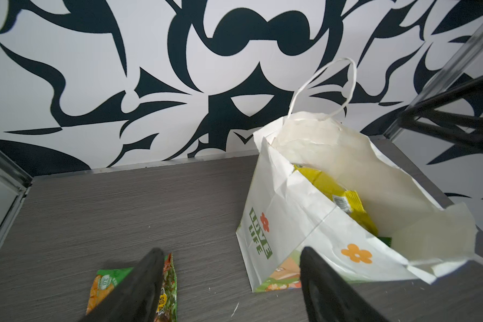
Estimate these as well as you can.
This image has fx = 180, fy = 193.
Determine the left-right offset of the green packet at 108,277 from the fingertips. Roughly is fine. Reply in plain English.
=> 209 millimetres to the left.
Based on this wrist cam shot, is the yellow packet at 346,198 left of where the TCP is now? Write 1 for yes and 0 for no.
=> 0
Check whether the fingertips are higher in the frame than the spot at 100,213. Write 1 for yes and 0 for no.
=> 0.
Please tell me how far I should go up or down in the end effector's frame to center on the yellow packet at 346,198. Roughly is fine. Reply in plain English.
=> Shift 81 millimetres down.
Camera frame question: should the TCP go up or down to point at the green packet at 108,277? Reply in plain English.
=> Move down in the image.
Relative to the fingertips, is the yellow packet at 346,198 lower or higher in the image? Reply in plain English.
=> The yellow packet at 346,198 is higher in the image.
